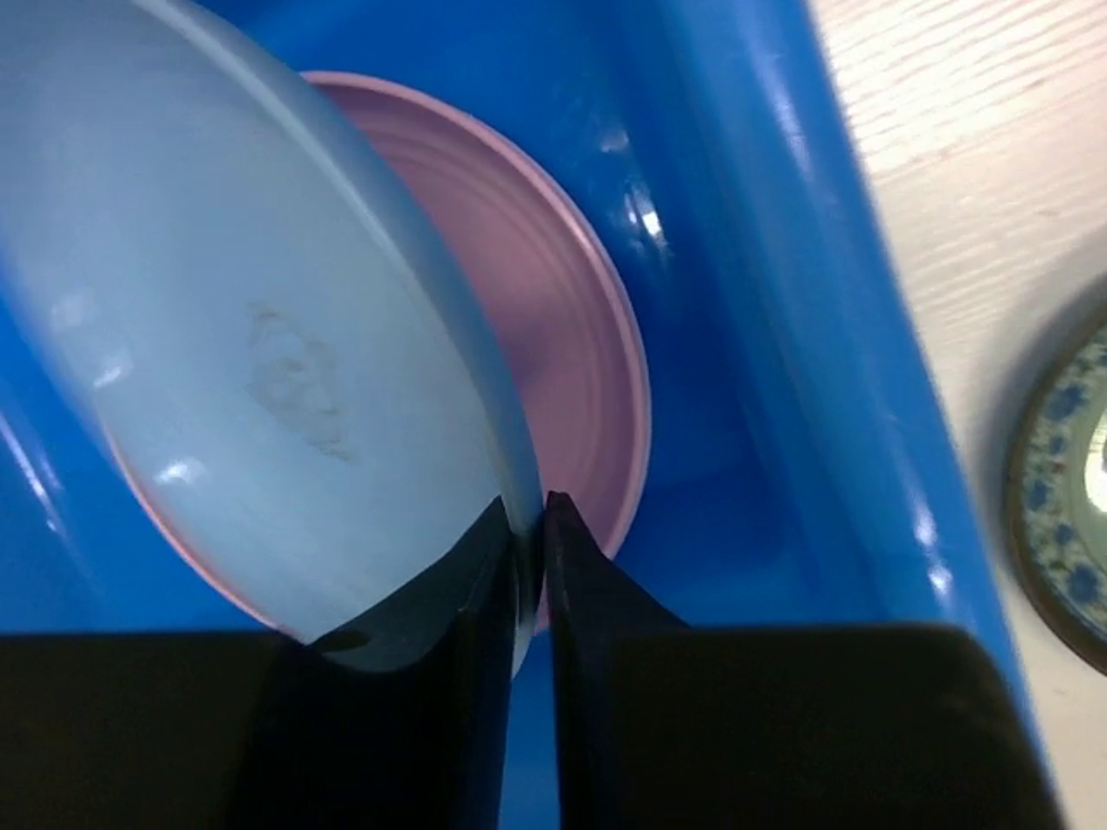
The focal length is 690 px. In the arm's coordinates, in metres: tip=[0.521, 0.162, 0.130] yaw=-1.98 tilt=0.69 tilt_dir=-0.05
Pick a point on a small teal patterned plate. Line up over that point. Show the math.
Small teal patterned plate: pixel (1059, 453)
Where the gripper would land: (608, 424)
Offset right in the image ≈ 0.133 m
Offset up in the image ≈ -0.005 m
Image right, in the arm's axes = (cos(yaw), sin(yaw)) = (cos(-1.98), sin(-1.98)) = (-0.398, -0.917)
Image up, in the arm's axes = (-sin(yaw), cos(yaw)) = (0.917, -0.398)
Move = offset right × image right + offset up × image up = 0.133 × (-0.398, -0.917) + (-0.005) × (0.917, -0.398) = (-0.058, -0.120) m
Goal = tip + move = (0.521, 0.162) + (-0.058, -0.120) = (0.463, 0.042) m
Distance to move = √((-0.058)² + (-0.120)²) = 0.133 m
Lined up to begin with (within 0.02 m)? 0.133 ≥ 0.02, so no
